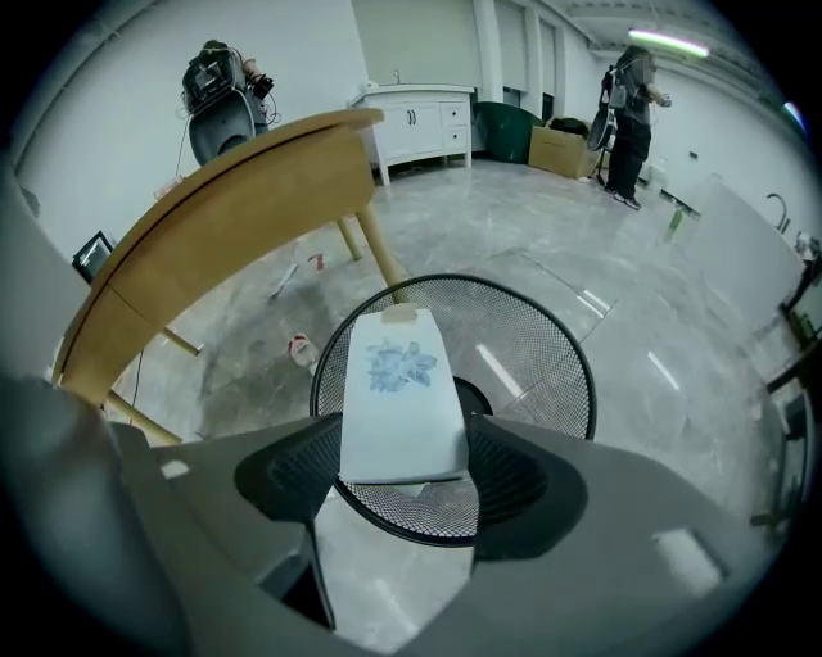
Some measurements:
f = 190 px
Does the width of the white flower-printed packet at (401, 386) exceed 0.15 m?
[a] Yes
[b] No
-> [b] No
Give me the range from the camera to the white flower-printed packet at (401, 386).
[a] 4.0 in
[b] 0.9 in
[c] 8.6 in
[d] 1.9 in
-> [a] 4.0 in
